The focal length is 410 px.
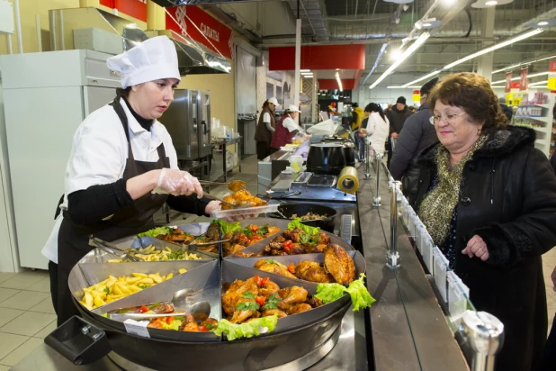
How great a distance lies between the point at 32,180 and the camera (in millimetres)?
4309

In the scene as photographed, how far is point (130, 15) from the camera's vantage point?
6.09 meters

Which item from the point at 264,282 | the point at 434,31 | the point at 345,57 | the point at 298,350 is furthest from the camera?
the point at 345,57

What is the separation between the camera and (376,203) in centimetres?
249

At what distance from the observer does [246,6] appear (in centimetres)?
1162

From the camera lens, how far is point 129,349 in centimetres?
109

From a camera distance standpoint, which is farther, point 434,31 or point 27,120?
point 434,31

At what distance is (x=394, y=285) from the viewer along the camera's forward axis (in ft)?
4.55

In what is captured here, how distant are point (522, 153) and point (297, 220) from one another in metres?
1.07

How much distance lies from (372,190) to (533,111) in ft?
32.1

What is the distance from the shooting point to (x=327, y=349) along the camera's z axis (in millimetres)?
1215

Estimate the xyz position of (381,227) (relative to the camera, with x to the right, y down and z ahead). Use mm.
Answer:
(515, 209, 2041)

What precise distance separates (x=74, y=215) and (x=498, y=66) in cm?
2936

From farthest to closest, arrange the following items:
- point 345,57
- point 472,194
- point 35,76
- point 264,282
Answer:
point 345,57 > point 35,76 > point 472,194 > point 264,282

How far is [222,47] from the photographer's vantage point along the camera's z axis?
1023 cm

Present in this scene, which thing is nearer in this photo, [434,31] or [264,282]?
[264,282]

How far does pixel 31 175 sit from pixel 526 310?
178 inches

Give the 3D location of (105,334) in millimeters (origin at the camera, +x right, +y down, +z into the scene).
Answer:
(-431, 373, 1021)

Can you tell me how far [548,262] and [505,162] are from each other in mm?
3818

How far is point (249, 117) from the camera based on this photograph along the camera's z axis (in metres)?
13.3

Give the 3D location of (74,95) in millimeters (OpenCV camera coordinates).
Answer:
(-2026, -899, 4055)

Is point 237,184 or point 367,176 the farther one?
point 367,176

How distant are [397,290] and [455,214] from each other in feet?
2.74
